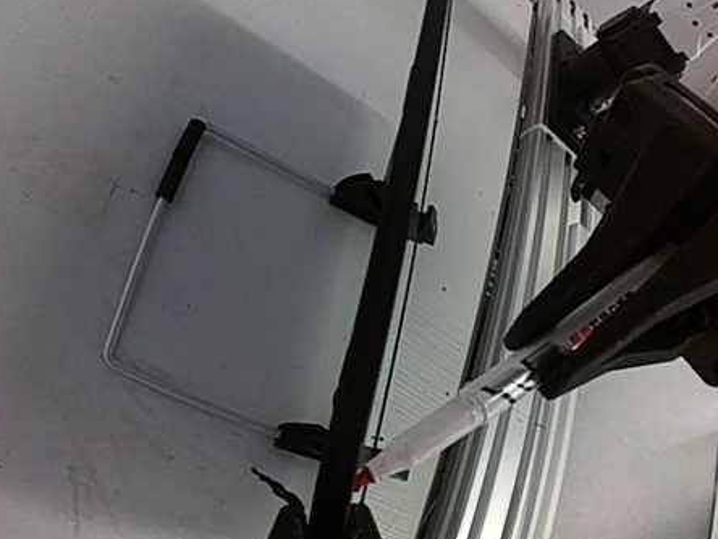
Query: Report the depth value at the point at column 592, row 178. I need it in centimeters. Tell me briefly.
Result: Maybe 17.6 cm.
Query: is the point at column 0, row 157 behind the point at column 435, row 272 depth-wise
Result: No
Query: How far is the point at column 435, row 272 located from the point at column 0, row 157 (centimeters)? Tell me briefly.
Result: It's about 28.4 cm.
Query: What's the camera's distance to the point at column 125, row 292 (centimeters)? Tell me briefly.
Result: I'd say 25.7 cm.
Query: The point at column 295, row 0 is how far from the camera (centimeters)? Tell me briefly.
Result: It's 39.4 cm away.
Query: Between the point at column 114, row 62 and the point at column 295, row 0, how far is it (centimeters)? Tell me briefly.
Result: Around 16.6 cm, point to point.
